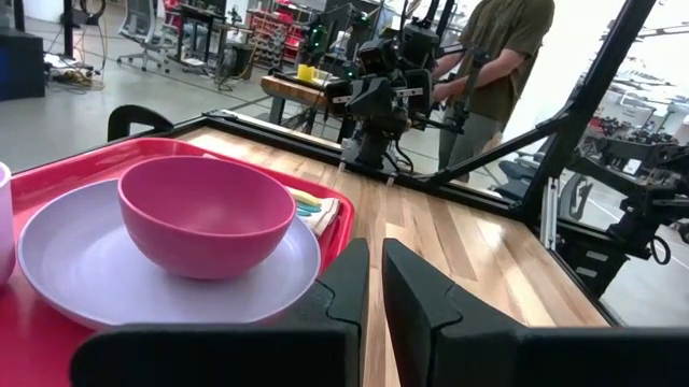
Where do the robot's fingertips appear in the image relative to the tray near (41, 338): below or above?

The robot's fingertips appear above the tray near (41, 338) in the image.

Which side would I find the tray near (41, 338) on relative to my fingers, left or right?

Going by the photo, left.

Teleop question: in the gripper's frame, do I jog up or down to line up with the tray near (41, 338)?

It's down.

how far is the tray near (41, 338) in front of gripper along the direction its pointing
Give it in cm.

Roughly 9.6 cm.

